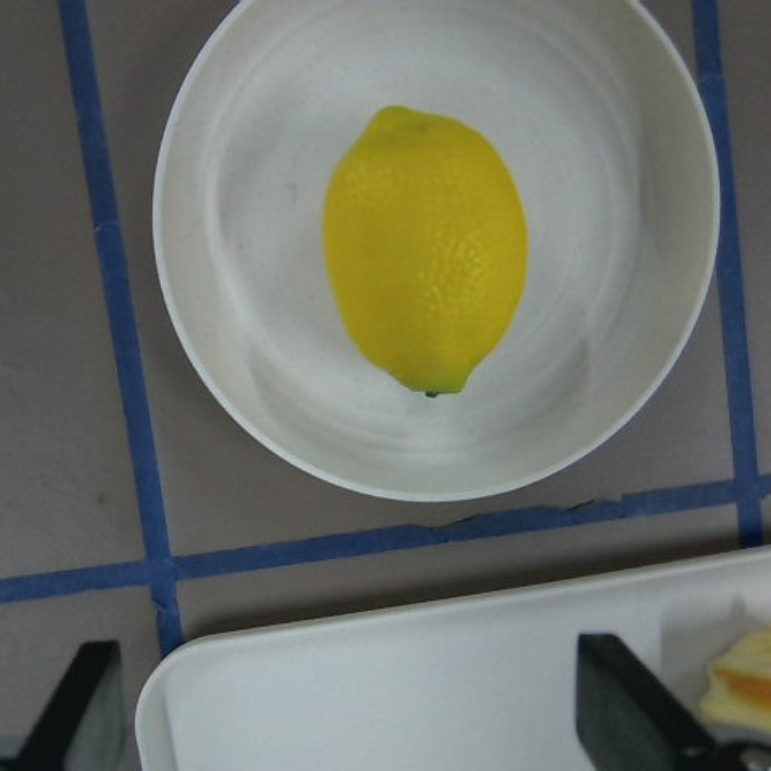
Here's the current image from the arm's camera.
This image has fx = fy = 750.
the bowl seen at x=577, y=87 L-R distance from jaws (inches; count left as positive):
-4
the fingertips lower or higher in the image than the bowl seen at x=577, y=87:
lower
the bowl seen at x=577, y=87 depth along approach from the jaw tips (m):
0.13
